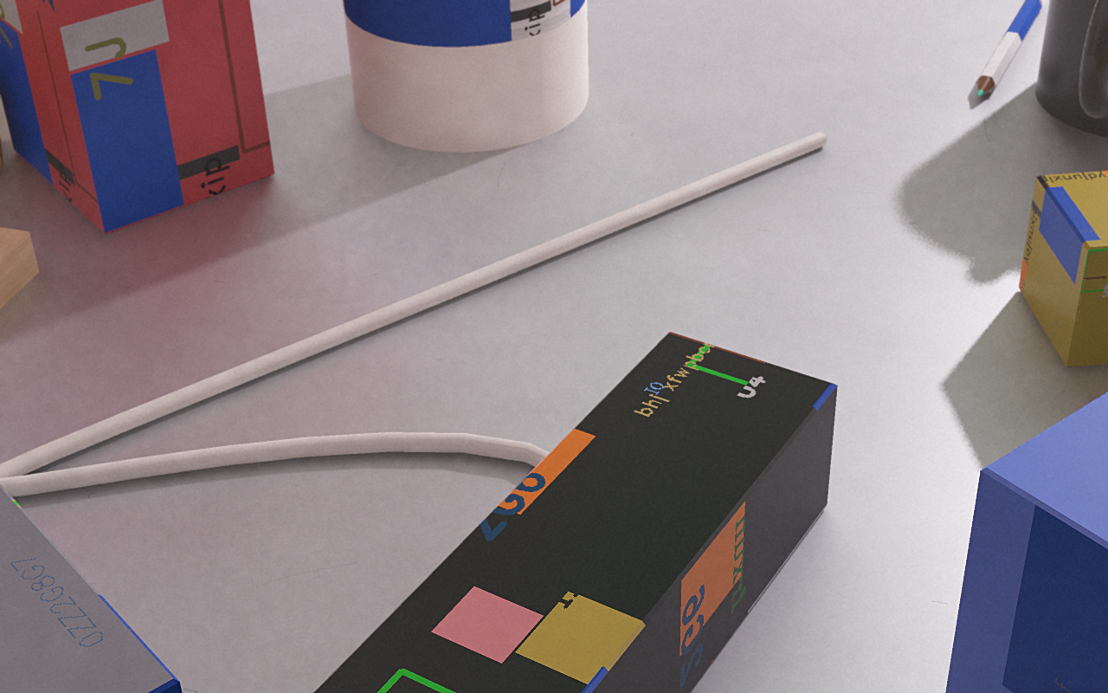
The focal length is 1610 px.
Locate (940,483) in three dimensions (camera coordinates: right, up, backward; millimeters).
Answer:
(99, -35, -412)

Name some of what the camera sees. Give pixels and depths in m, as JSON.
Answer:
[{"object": "pencil", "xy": [1008, 46], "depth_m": 0.611}]

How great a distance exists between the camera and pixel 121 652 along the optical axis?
0.31m

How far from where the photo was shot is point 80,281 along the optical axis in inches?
19.88

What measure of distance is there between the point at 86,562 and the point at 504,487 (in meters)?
0.11

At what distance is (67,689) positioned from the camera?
30.0cm

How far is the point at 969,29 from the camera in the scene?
0.64 m

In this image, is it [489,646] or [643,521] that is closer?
[489,646]

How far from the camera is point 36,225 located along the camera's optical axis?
535mm

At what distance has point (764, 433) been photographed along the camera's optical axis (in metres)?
0.37

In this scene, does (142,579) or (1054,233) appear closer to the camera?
(142,579)

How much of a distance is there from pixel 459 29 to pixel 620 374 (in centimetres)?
15.2

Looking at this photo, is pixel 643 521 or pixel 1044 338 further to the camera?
pixel 1044 338

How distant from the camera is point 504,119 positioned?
0.56 meters

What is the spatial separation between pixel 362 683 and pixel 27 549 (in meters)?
0.08

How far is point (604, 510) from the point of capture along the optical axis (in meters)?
0.35

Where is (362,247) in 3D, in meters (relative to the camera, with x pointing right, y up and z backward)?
(-0.062, 0.032, -0.517)

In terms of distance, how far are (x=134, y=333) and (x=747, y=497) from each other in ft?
0.70
